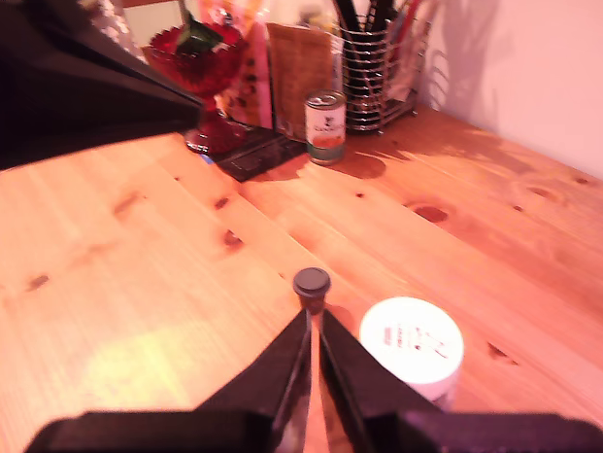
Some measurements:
The photo places the cup at pixel column 413, row 348 at a depth of 0.294 m.
The distance separating the capsule at pixel column 311, row 281 and the cup at pixel column 413, row 348 is roughly 0.133 m.
The 3D distance between the spot at column 40, row 44 and the spot at column 514, row 156 comes to 0.620 m.
